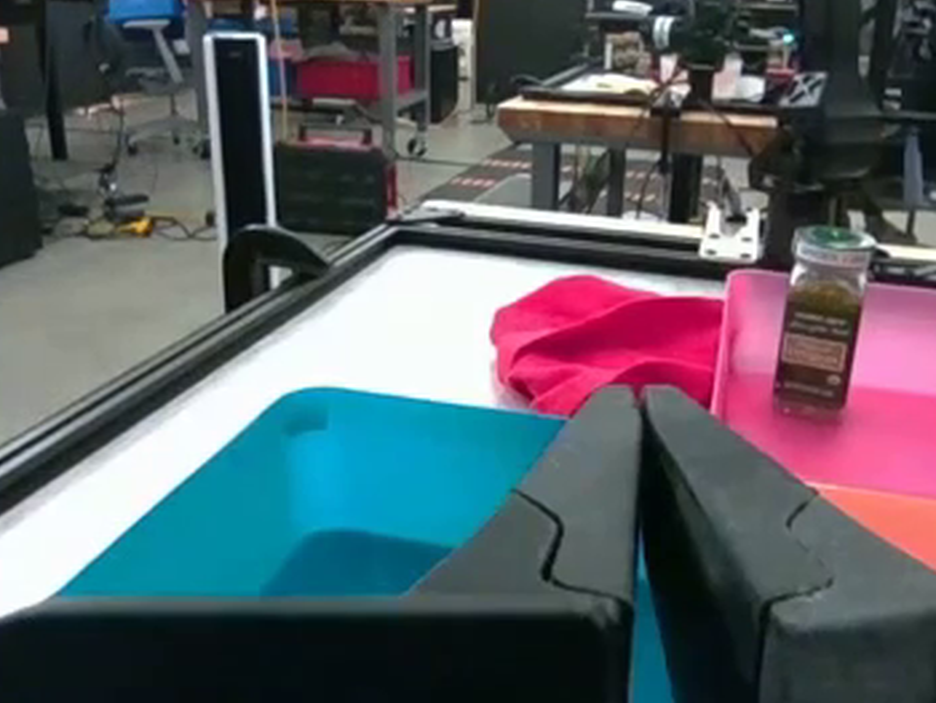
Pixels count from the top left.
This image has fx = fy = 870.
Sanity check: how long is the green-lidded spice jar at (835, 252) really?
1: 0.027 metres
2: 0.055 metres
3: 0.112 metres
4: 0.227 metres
3: 0.112 metres
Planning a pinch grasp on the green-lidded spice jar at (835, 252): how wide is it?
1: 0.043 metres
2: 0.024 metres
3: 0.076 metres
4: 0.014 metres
1: 0.043 metres
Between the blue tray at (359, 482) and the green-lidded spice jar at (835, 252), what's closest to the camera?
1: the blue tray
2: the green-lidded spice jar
1: the blue tray
